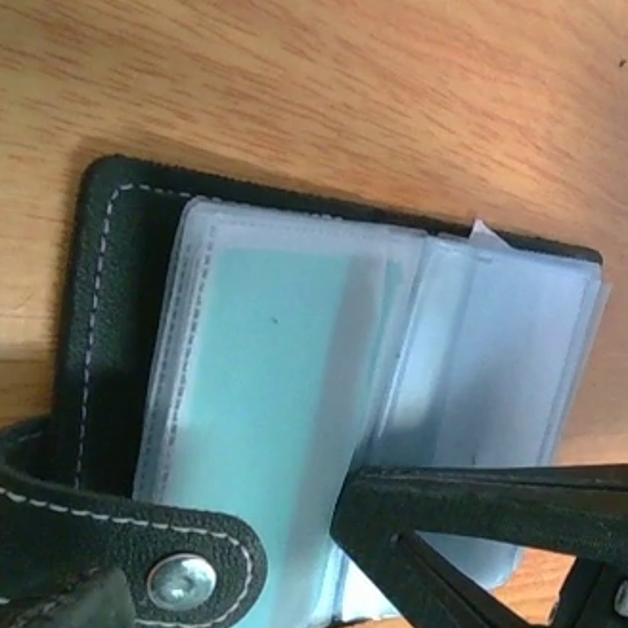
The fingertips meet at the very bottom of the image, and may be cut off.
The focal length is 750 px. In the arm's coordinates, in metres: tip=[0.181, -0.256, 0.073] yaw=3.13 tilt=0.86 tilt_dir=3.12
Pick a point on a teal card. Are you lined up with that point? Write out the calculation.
Teal card: at (272, 418)
Going straight down, the gripper lands at: (197, 452)
Error right in the picture ≈ 0.017 m
Error up in the picture ≈ -0.002 m
Picture right, in the arm's axes = (cos(yaw), sin(yaw)) = (cos(3.13), sin(3.13)) = (-1.000, 0.012)
Picture up, in the arm's axes = (-sin(yaw), cos(yaw)) = (-0.012, -1.000)
Move = error right × picture right + error up × picture up = 0.017 × (-1.000, 0.012) + (-0.002) × (-0.012, -1.000) = (-0.017, 0.002) m
New position = tip + move = (0.181, -0.256) + (-0.017, 0.002) = (0.164, -0.254) m
Distance to move = √((-0.017)² + 0.002²) = 0.017 m
Lined up (within 0.02 m)? 0.017 < 0.02, so yes
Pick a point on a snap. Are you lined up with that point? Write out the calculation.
Snap: at (182, 583)
Going straight down, the gripper lands at: (197, 452)
Error right in the picture ≈ -0.016 m
Error up in the picture ≈ -0.006 m
Picture right, in the arm's axes = (cos(yaw), sin(yaw)) = (cos(3.13), sin(3.13)) = (-1.000, 0.012)
Picture up, in the arm's axes = (-sin(yaw), cos(yaw)) = (-0.012, -1.000)
Move = error right × picture right + error up × picture up = -0.016 × (-1.000, 0.012) + (-0.006) × (-0.012, -1.000) = (0.016, 0.006) m
New position = tip + move = (0.181, -0.256) + (0.016, 0.006) = (0.197, -0.250) m
Distance to move = √(0.016² + 0.006²) = 0.017 m
Lined up (within 0.02 m)? 0.017 < 0.02, so yes
